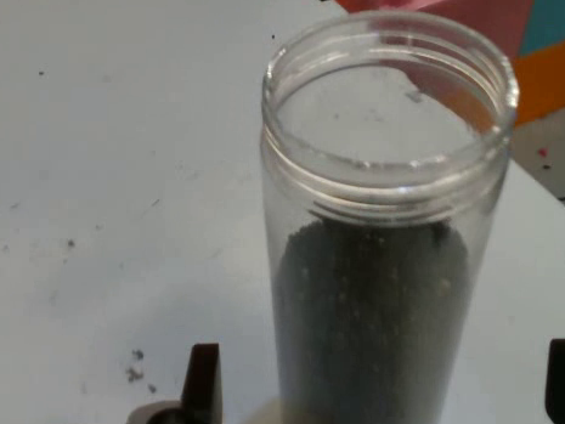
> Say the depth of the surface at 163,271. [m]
Roughly 0.38 meters from the viewpoint.
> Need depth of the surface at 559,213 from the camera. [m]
I'd say 0.40 meters.
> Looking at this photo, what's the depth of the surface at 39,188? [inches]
It's roughly 17 inches from the lens.
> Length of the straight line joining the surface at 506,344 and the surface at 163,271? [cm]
approx 17 centimeters
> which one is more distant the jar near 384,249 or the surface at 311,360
I think the surface at 311,360.
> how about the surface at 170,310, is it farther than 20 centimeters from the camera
yes
